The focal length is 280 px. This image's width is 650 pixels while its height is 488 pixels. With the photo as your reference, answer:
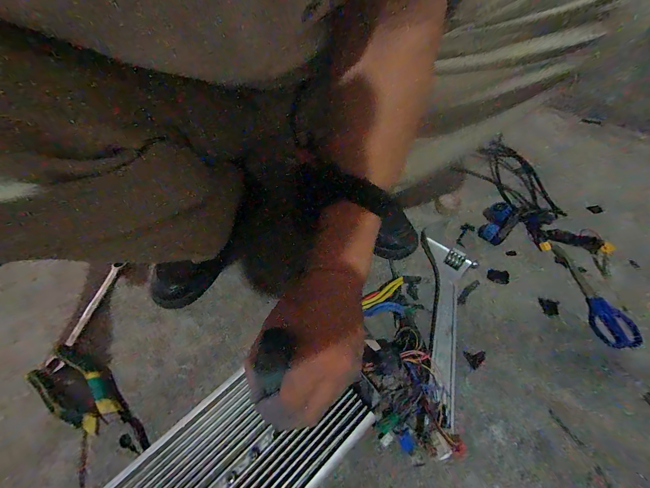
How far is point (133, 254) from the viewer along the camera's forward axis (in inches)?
18.51

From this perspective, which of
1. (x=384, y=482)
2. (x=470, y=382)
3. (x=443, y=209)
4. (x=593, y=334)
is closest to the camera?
(x=384, y=482)

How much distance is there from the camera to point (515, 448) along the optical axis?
34.1 centimetres

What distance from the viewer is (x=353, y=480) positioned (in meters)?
0.326

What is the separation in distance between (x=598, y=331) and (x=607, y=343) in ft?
0.059

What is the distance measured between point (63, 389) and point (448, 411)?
1.605 feet

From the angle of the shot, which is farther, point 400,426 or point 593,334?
point 593,334

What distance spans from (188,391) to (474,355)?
399 mm

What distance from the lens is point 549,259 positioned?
48.4cm

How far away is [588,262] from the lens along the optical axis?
0.472 metres

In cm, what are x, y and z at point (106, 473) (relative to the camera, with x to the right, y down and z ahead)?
(-24.9, 26.2, 32.2)

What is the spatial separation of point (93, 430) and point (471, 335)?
51.2 cm

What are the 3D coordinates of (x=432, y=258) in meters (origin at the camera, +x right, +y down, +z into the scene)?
(0.183, 0.024, 0.479)

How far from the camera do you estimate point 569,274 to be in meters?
0.468

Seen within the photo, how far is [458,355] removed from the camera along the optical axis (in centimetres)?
40.0

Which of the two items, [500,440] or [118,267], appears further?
[118,267]

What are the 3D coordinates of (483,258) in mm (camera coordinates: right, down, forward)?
(277, 25, 493)

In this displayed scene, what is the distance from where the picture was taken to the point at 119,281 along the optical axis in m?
0.460

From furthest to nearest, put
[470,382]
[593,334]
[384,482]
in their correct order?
1. [593,334]
2. [470,382]
3. [384,482]

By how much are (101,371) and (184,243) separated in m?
0.207

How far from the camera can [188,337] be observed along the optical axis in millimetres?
422

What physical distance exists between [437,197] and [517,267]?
183 millimetres

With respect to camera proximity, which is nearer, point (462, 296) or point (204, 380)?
point (204, 380)
